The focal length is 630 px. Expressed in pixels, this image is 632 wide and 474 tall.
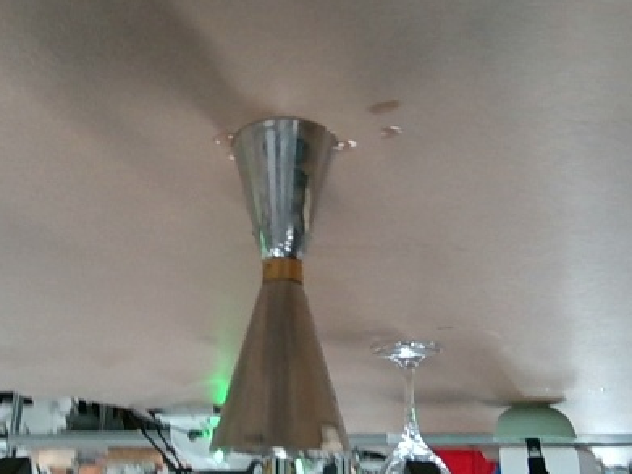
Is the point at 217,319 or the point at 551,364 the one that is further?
the point at 551,364

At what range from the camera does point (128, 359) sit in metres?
0.68

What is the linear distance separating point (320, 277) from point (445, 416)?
972 mm

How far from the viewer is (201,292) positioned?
0.43m

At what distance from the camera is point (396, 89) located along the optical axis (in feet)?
0.70

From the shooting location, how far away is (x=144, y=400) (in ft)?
3.50

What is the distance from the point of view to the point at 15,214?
11.92 inches

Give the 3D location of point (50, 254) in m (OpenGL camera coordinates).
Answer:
(-0.157, -0.010, -0.358)

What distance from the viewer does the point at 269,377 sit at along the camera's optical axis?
194 millimetres

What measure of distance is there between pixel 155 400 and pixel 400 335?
0.64 meters

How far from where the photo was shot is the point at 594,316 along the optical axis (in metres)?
0.50

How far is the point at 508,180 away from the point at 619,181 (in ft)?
0.16

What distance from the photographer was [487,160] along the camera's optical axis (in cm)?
26.1

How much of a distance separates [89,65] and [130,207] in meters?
0.11

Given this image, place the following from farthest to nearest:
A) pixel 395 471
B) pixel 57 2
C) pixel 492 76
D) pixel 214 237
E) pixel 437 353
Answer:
pixel 437 353
pixel 395 471
pixel 214 237
pixel 492 76
pixel 57 2

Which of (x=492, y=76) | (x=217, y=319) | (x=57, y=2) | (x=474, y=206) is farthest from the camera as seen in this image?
(x=217, y=319)

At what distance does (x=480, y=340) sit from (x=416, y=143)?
1.260 feet

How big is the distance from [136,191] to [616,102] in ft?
0.64

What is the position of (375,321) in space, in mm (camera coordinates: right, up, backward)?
(47, -69, -514)

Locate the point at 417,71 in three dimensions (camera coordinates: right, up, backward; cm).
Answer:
(3.2, 5.2, -20.4)

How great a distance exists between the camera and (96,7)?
0.17 metres

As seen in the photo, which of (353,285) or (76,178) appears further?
(353,285)
